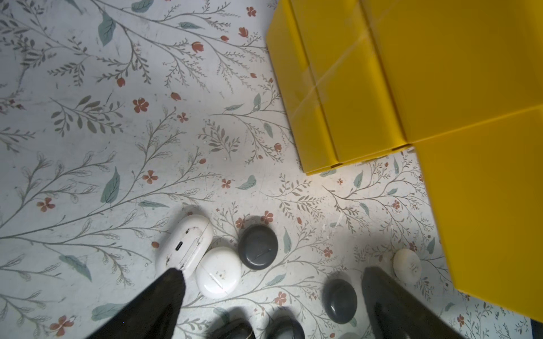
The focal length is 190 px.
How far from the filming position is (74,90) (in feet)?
0.658

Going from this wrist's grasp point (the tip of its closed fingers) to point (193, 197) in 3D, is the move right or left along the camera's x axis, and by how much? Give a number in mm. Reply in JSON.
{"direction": "left", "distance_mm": 91}

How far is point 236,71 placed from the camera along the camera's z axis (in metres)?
0.268

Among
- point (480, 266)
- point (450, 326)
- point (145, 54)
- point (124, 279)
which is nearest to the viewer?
point (480, 266)

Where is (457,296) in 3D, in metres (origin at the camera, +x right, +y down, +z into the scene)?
(0.345, 0.220, 0.350)

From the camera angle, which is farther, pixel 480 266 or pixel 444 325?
pixel 480 266

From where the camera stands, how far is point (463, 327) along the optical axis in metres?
0.343

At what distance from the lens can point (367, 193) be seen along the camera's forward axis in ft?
1.035

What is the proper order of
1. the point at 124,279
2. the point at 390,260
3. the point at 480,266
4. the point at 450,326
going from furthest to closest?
the point at 450,326 > the point at 390,260 > the point at 124,279 > the point at 480,266

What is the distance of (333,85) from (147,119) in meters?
0.208

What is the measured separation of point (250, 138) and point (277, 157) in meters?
0.045

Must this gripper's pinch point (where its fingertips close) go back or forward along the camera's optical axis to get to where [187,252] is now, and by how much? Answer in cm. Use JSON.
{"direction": "forward", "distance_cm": 9.7}

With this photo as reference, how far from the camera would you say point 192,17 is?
10.18 inches

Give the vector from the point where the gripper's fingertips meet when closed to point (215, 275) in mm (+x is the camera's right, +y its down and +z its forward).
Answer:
(-59, 54, 105)

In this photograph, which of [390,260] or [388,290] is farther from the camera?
[390,260]

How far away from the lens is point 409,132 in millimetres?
137

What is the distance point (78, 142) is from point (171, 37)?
157 mm

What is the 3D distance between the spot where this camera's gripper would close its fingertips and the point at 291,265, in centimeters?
17.3

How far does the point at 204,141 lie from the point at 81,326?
0.661 ft

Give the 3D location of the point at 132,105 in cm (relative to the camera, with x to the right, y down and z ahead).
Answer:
(-15.8, -6.9, 21.7)

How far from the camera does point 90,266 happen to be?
182mm

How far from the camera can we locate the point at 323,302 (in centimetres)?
25.9

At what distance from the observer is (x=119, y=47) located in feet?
0.729

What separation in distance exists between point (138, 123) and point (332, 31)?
22.1 cm

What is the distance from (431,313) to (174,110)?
266 mm

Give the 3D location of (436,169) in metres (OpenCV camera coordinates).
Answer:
(0.113, 0.000, 0.130)

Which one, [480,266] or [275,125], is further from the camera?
[275,125]
